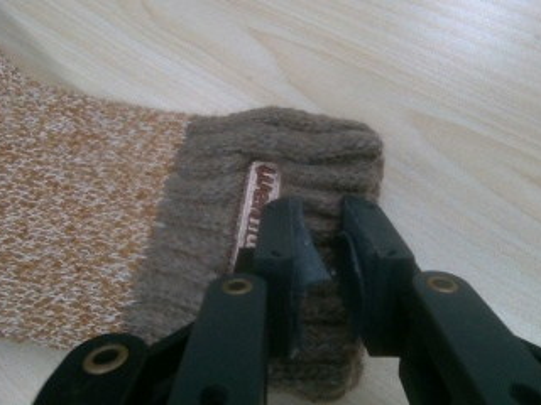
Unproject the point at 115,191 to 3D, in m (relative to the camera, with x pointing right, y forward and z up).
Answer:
(-0.056, 0.136, 0.004)

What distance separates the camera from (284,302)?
0.074m

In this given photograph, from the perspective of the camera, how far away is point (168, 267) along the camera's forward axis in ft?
0.373

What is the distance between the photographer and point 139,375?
0.178ft

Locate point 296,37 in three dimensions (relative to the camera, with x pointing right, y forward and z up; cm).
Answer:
(1.2, 16.9, 7.6)

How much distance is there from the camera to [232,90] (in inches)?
6.46

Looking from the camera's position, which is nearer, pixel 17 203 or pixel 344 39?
pixel 17 203

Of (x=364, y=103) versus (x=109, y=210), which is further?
(x=364, y=103)

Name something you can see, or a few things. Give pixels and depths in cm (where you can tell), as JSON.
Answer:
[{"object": "small sewn label", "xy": [257, 203]}, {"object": "ribbed cuff", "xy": [298, 152], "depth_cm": 11.8}]

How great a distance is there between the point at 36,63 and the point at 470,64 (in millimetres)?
203

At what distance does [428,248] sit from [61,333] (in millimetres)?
122

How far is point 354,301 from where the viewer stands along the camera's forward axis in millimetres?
81

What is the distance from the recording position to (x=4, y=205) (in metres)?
0.138

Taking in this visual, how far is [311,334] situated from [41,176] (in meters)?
0.119

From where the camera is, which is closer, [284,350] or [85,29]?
[284,350]

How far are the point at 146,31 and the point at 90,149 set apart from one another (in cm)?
7.2

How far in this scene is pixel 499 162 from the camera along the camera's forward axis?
13.8cm

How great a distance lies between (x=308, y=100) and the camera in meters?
0.158
